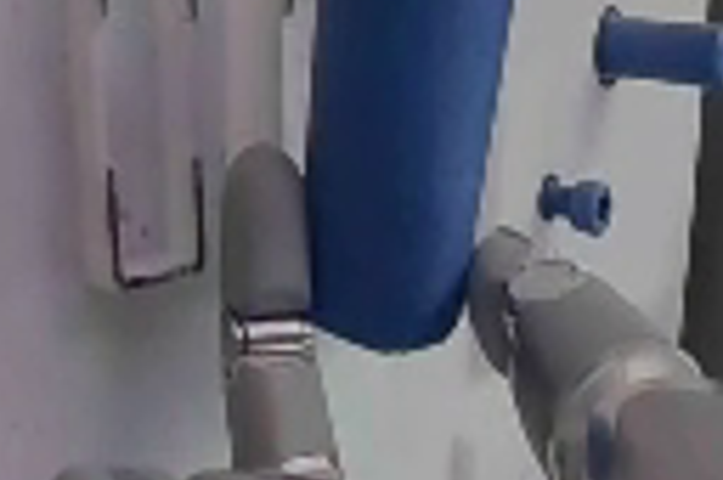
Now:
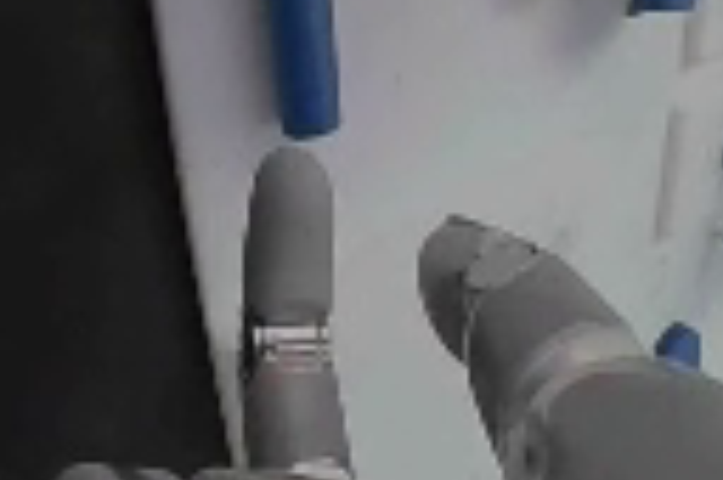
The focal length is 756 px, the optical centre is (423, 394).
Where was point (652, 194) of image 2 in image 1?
out of view
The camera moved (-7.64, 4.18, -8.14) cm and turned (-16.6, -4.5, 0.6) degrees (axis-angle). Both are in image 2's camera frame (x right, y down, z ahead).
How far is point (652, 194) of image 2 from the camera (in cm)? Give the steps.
Match in image 1: out of view, so can't triangulate
Depth ≈ 30.2 cm
